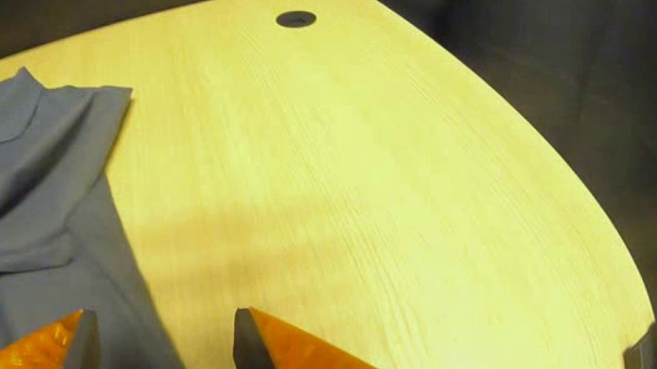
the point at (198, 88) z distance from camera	38 cm.
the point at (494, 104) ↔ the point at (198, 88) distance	31 cm.
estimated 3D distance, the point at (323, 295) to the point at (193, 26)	44 cm.
